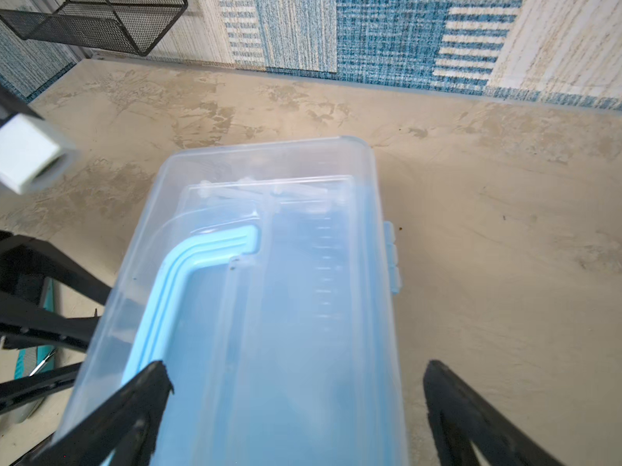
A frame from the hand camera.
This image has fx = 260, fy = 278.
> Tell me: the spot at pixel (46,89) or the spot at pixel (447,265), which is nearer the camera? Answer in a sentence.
I'd say the spot at pixel (447,265).
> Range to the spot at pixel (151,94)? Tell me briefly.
About 45.1 cm from the camera.
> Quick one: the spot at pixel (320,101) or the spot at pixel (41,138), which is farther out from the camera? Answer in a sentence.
The spot at pixel (320,101), it's more distant.
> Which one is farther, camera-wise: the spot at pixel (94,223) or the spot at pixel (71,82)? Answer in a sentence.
I think the spot at pixel (71,82).
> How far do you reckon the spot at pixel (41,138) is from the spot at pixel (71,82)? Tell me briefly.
59.8 cm
